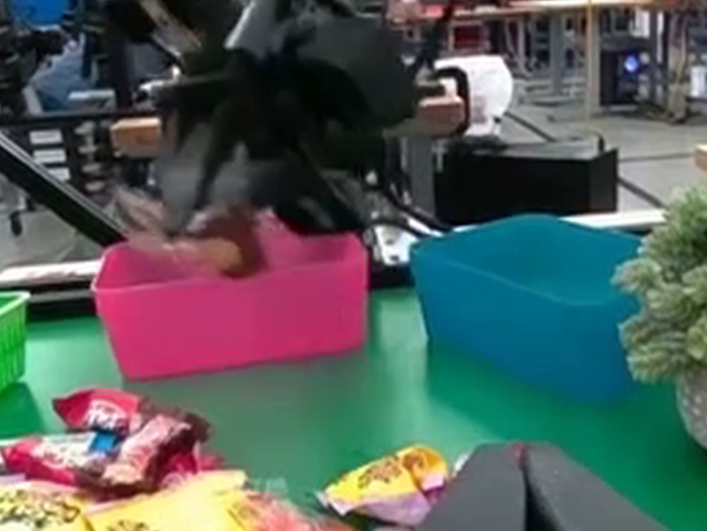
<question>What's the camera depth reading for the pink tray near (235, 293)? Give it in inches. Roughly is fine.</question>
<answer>25 inches</answer>
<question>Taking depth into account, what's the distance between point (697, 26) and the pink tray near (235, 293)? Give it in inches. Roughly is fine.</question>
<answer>166 inches</answer>
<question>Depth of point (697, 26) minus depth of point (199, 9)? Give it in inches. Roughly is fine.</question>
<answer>151 inches</answer>
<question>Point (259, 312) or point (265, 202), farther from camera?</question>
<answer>point (259, 312)</answer>
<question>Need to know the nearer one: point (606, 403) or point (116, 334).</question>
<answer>point (606, 403)</answer>
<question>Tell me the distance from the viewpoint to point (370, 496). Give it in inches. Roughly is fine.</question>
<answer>16 inches</answer>
